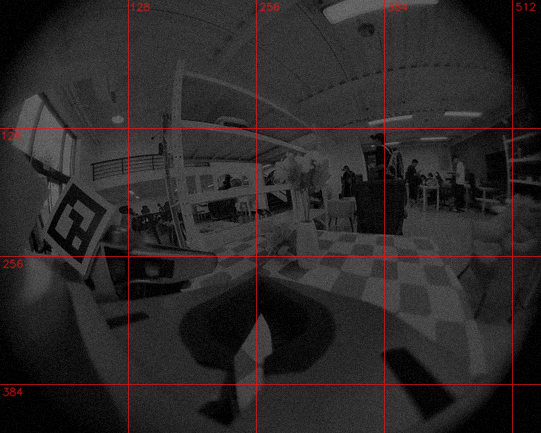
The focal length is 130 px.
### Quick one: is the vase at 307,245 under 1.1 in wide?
No

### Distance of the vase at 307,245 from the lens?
11.8 in

